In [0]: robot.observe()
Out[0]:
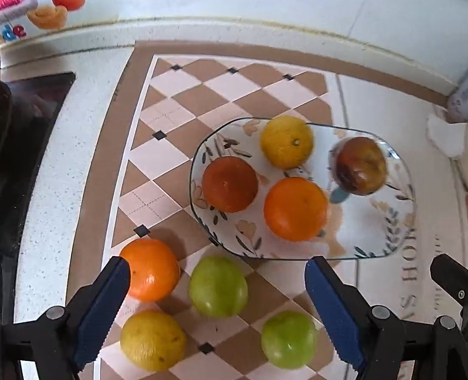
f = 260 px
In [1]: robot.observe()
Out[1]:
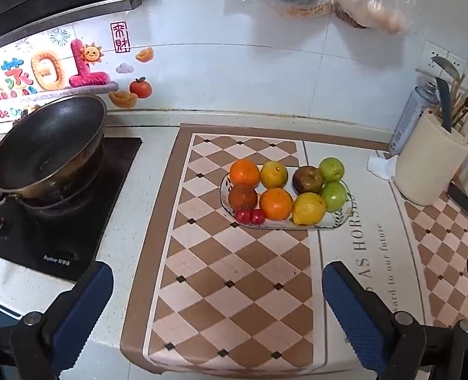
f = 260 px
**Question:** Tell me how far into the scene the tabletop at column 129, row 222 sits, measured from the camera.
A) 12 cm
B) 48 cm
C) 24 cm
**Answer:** B) 48 cm

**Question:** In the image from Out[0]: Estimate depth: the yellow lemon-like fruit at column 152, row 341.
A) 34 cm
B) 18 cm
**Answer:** B) 18 cm

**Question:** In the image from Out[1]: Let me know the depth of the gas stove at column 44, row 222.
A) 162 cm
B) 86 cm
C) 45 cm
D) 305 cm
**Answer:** C) 45 cm

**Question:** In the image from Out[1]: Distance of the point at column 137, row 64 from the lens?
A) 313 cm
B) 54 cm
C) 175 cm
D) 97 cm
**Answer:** B) 54 cm

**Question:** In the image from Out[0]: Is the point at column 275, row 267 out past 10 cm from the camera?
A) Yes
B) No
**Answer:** A) Yes

